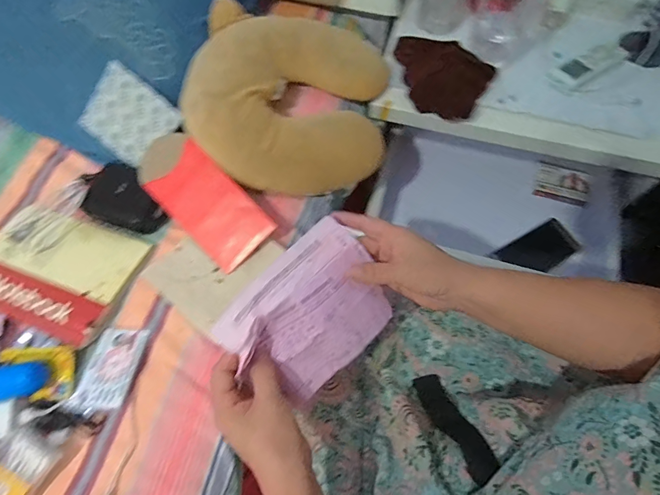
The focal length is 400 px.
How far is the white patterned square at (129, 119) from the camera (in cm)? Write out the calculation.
Opposite edges: (105, 65), (178, 127)
Physical size across the line of sight ≈ 12.7 cm
Apparent size = √((178 − 105)² + (127 − 65)²) = 96 px
Distance = focal length × physical size ÷ apparent size = 400 × 12.7 ÷ 96 = 52.9 cm
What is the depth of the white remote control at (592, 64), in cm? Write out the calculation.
Opposite edges: (555, 85), (620, 47)
Physical size across the line of sight ≈ 11.2 cm
Apparent size = √((620 − 555)² + (85 − 47)²) = 75 px
Distance = focal length × physical size ÷ apparent size = 400 × 11.2 ÷ 75 = 59.7 cm
